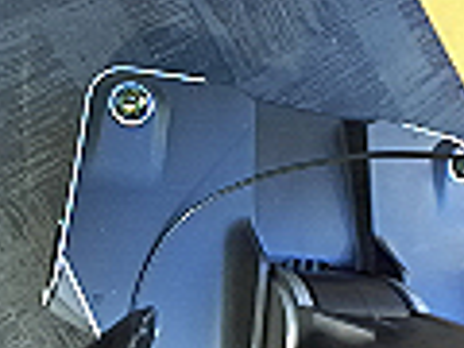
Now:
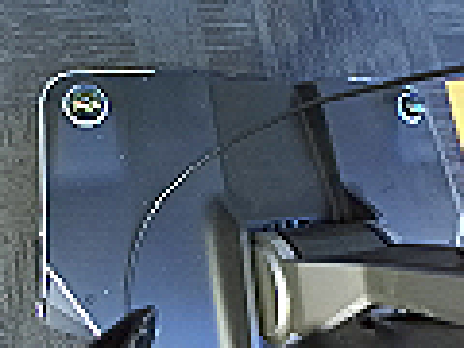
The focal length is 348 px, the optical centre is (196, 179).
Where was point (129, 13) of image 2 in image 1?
[59, 56]
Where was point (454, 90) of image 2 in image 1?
out of view
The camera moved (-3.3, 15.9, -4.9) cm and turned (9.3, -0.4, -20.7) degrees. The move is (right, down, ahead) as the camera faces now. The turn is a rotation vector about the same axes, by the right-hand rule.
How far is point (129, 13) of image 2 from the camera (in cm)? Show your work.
Match in image 1: (59, 56)
Lens distortion: small
With the camera's turn undone = (59, 56) rotated by (-9.3, 0.4, 20.7) degrees = (108, 79)
Shift in y = 79 - 13 = 66 px
Pixels from centre = 79 - 179 = -100 px
Depth = (focal length * move down - pixels from centre * move ahead) / shift = (348 * 15.9 - (-100) * (-4.9)) / 66 = (5533.2 - 490) / 66 = 5043.2 / 66 = 76.4 cm
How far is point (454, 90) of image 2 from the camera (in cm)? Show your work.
Match in image 1: out of view, so can't triangulate
Depth by eye: about 104.2 cm
